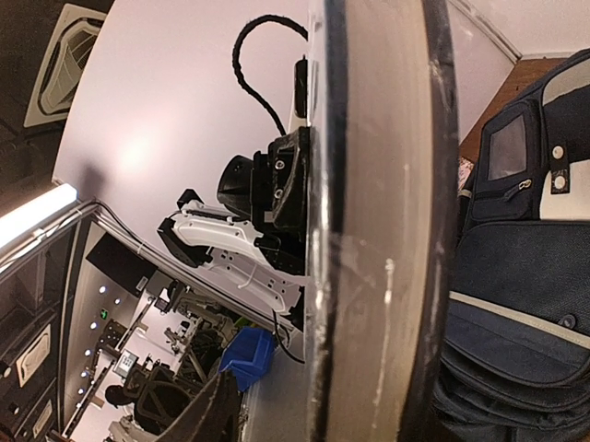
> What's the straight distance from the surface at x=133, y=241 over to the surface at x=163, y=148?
Looks like 0.305m.
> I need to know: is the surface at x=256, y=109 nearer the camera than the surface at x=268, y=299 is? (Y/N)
N.
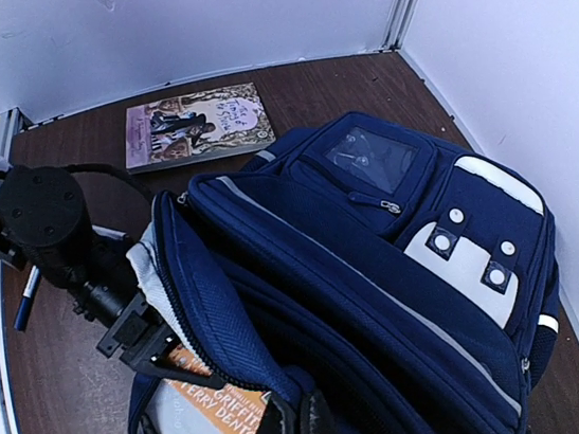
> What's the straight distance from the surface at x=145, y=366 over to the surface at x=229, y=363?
Looks like 0.204m.
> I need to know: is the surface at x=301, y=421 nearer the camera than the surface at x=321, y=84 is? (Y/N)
Y.
